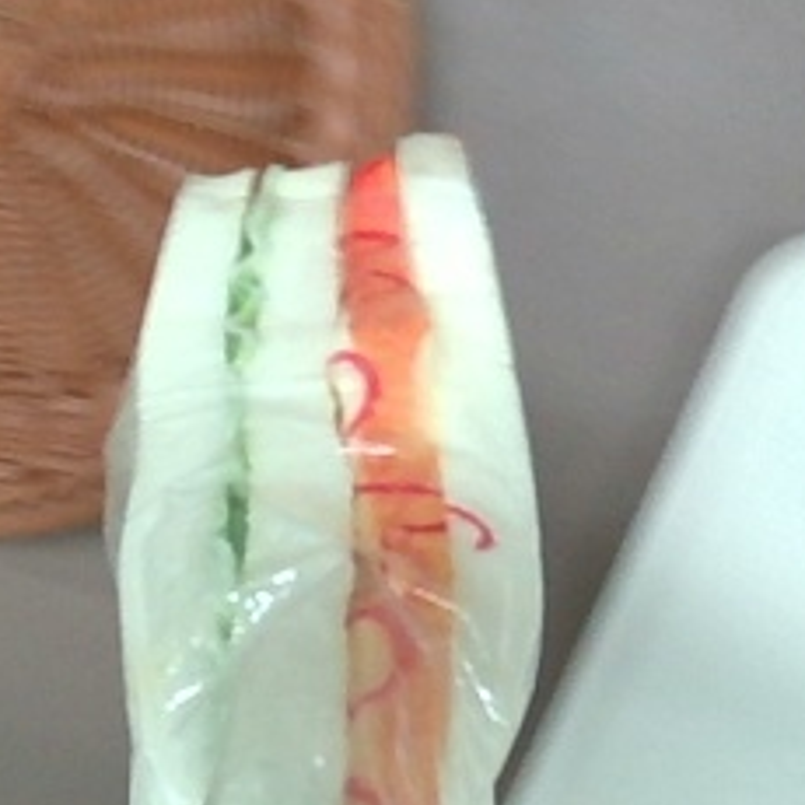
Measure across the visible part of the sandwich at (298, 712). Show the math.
True span ≈ 4.9 cm
Edge pixels: (132, 724), (530, 697)
Apparent span = √((530 - 132)² + (724 - 697)²) = 399 px
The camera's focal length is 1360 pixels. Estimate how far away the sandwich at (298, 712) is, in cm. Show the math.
Depth = focal length · true span / apparent span = 1360 · 4.9 / 399 = 16.7 cm
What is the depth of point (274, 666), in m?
0.158
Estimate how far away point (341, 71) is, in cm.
42.7
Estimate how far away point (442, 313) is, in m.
0.192
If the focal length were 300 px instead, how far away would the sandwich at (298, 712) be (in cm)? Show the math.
Depth = focal length · true span / apparent span = 300 · 4.9 / 399 = 3.7 cm
